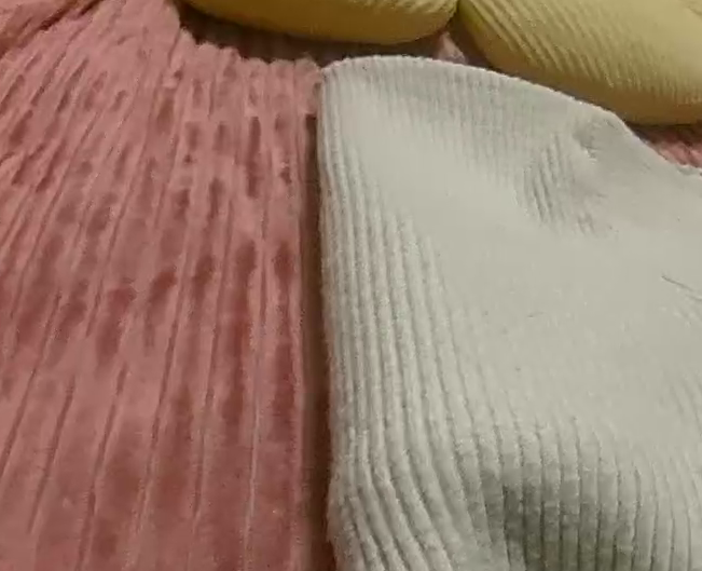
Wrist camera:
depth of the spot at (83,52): 0.357 metres
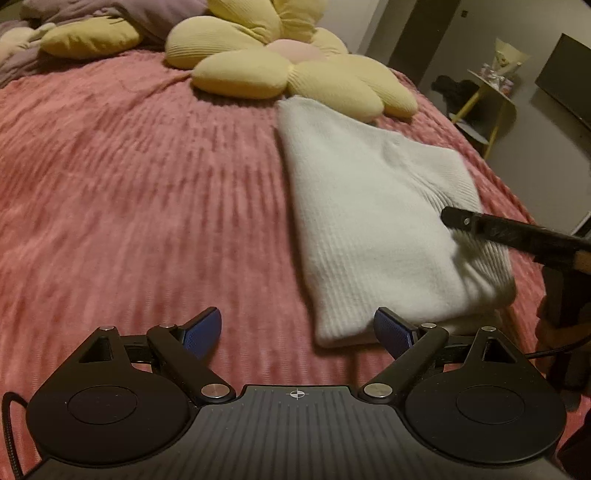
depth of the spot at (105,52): 0.392 metres
